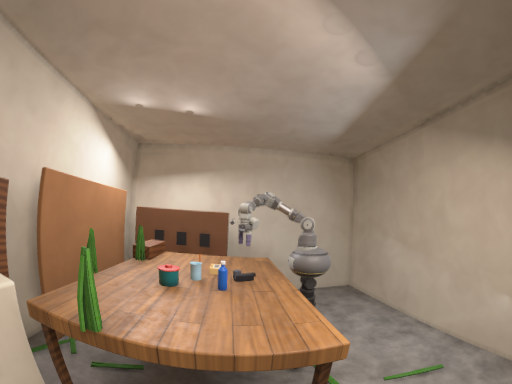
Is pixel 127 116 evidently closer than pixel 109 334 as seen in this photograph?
No

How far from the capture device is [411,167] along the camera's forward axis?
7.281 feet

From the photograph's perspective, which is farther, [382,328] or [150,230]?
[150,230]

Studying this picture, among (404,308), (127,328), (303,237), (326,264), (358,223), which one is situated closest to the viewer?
(127,328)

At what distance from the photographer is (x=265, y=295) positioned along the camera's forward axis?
107.7 centimetres

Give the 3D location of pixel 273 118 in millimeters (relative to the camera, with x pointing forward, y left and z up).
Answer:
(2415, -204, 857)

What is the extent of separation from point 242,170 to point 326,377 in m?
3.13

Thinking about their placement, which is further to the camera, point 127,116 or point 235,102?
point 127,116

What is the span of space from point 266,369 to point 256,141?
3020 mm

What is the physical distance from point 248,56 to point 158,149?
2568 mm

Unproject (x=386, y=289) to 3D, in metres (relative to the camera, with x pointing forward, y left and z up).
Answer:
(2.439, -1.836, -1.372)

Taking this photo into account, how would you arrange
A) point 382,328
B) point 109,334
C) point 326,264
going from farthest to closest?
point 382,328, point 326,264, point 109,334

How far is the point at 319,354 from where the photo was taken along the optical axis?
545mm

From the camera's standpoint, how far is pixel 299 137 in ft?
9.71

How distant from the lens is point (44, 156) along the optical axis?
1232mm

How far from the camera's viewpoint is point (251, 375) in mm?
1191

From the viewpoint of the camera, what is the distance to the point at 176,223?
8.524 feet

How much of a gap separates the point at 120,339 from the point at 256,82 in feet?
6.33

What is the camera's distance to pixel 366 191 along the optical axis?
325.5 centimetres

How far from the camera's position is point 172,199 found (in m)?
3.30

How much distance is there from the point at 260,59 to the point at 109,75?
1.35 meters

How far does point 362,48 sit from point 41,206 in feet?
8.48

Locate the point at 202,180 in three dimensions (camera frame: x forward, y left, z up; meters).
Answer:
(3.390, 0.859, 0.185)
